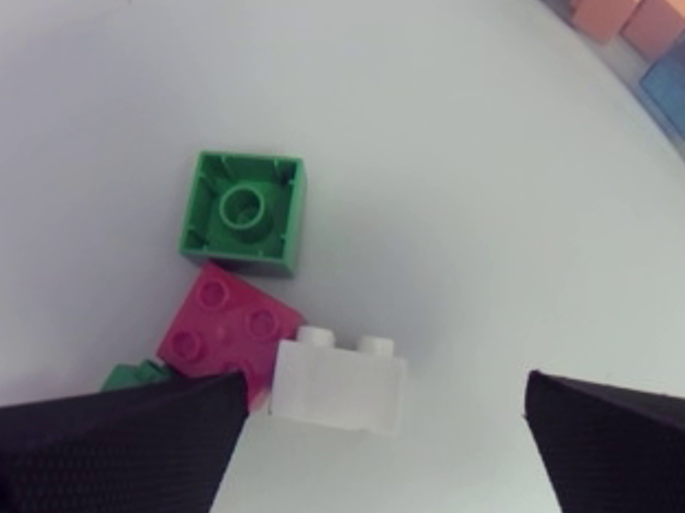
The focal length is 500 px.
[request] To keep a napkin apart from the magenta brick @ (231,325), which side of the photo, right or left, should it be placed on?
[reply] Right
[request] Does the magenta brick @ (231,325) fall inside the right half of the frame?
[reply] No
